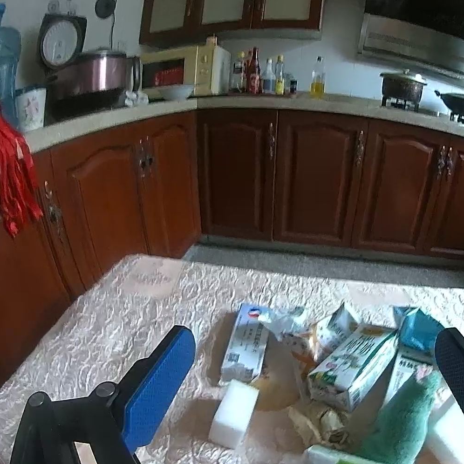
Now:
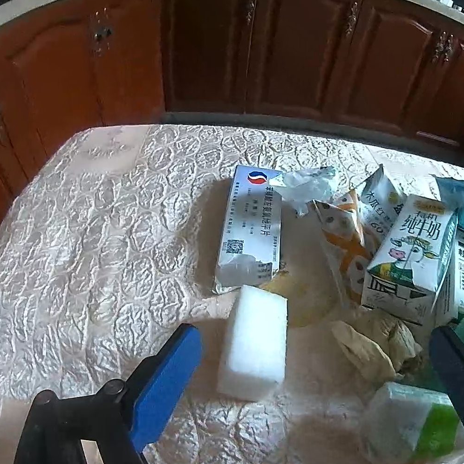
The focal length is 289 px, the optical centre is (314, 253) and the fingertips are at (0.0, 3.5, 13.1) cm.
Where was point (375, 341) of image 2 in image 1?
[310, 420]
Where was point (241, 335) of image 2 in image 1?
[225, 406]
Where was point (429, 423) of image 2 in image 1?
out of view
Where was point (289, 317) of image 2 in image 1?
[260, 402]
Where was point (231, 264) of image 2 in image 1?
[230, 368]
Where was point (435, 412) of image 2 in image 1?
out of view
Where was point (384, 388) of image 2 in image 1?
[309, 447]
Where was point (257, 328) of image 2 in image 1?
[236, 403]
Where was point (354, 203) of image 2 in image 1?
[313, 332]
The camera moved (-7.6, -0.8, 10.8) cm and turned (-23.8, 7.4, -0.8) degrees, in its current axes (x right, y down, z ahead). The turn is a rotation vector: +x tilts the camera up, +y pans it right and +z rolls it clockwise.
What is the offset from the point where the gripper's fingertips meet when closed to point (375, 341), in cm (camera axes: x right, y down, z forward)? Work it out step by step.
In image 1: (310, 420)
Lens distortion: significant, but it mostly cancels in the depth
Without the rotation = (310, 420) rotated by (23.8, -7.4, 0.8) degrees = (274, 285)
Shift in x = 274 - 375 = -101 px
Pixels from centre = 274 - 314 = -40 px
Depth = (focal length · move right - pixels from centre · move ahead) / shift = (289 · (-7.6) - (-40) · 10.8) / (-101) = (-2196.4 - (-432)) / (-101) = -1764.4 / (-101) = 17.5 cm
Right of the camera ≈ 3.9 cm
Down from the camera ≈ 5.6 cm
From the fingertips = (right, down, depth) - fingertips = (3.9, 5.6, 17.5) - (0.0, 3.5, 13.1) = (3.9, 2.1, 4.4) cm
Is that point where the fingertips would close? no
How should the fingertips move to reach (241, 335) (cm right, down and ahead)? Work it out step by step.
In image 1: (225, 406)
Lens distortion: too large to triangulate
Depth ≈ 14.6 cm
Right of the camera ≈ -3.9 cm
Down from the camera ≈ 4.4 cm
From the fingertips = (right, down, depth) - fingertips = (-3.9, 4.4, 14.6) - (0.0, 3.5, 13.1) = (-3.9, 0.9, 1.5) cm
Is that point where the fingertips would close? maybe
